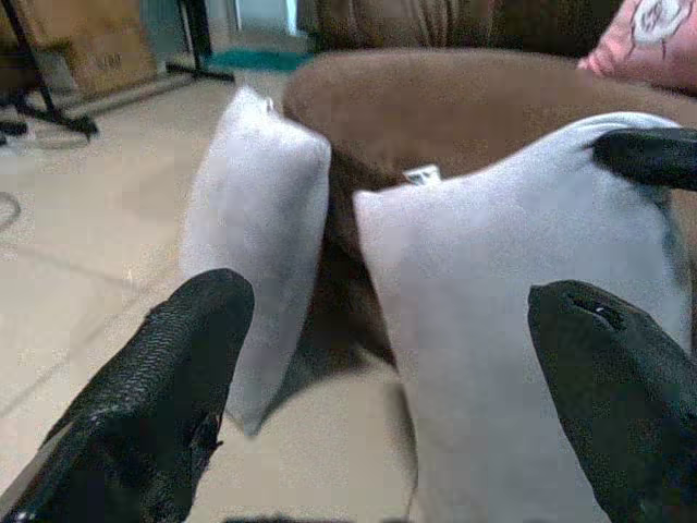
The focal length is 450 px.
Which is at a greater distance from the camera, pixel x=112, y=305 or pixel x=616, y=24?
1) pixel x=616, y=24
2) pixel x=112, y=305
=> 2)
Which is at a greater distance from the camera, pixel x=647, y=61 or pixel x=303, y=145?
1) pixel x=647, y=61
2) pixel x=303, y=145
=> 1)
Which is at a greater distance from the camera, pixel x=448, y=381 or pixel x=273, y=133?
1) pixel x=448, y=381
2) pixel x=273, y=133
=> 2)
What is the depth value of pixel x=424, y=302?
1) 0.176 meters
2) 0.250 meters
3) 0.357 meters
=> 3)
